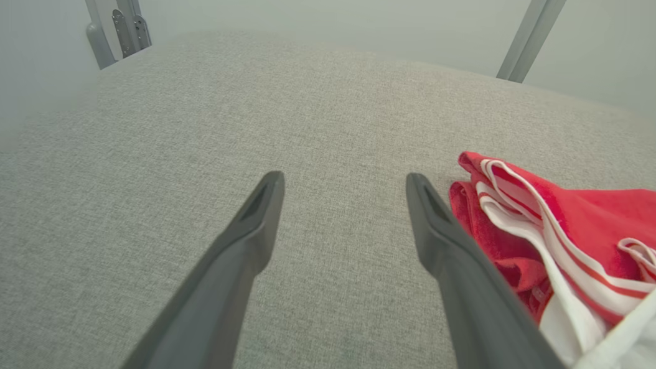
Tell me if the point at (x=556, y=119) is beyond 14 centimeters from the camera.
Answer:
yes
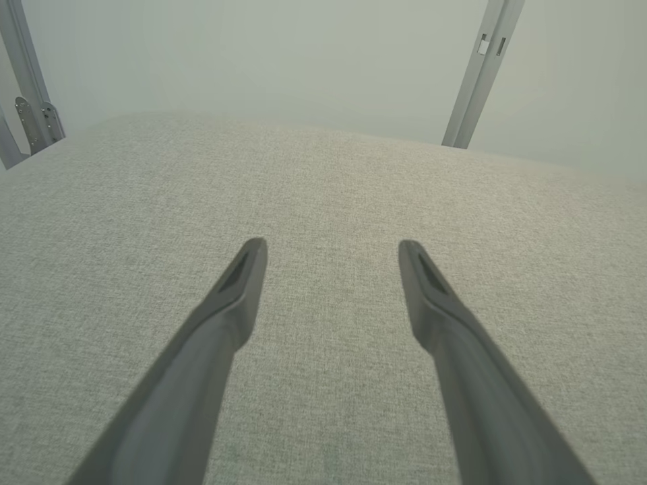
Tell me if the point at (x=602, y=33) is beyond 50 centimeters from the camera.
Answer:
yes
